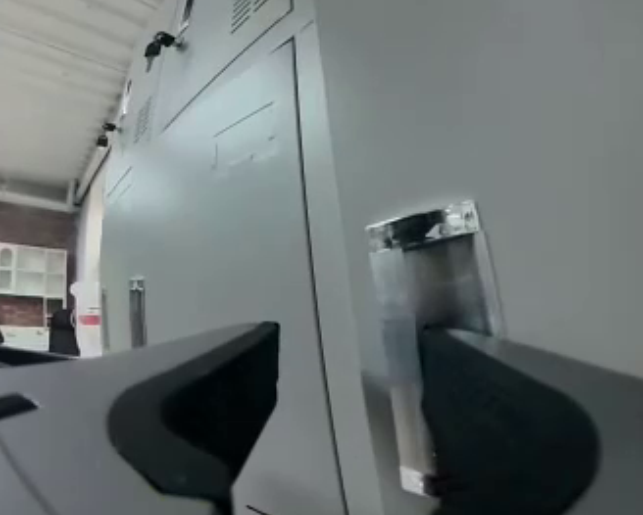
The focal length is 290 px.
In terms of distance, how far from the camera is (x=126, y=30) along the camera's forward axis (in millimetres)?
1447

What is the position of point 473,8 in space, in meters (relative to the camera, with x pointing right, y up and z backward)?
(0.067, 0.107, -0.090)

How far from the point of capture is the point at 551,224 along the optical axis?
81mm

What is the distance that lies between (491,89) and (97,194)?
176.93 inches

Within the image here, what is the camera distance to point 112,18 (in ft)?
4.340

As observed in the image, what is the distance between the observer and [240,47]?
216 millimetres

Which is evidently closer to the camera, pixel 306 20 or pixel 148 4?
pixel 306 20

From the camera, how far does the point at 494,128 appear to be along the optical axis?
92mm

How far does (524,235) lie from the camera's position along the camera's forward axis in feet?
0.288

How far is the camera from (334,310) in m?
0.145

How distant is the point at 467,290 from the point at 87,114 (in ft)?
11.354

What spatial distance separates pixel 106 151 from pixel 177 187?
3339 mm

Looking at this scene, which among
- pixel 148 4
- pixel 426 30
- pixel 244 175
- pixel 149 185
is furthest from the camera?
pixel 148 4

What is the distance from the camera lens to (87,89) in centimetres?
192.6

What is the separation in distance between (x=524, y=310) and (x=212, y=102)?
0.278 m

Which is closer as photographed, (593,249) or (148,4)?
(593,249)

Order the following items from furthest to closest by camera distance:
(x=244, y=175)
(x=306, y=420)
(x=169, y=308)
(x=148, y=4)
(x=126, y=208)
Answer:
(x=148, y=4) > (x=126, y=208) > (x=169, y=308) > (x=244, y=175) > (x=306, y=420)

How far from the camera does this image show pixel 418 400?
117mm

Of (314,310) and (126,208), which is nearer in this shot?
(314,310)

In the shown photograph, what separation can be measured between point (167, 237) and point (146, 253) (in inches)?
2.77

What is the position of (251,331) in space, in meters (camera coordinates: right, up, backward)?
(-0.023, -0.025, -0.099)

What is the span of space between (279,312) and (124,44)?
2473 millimetres

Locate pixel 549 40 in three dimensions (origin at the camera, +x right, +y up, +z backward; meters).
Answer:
(0.087, 0.078, -0.072)
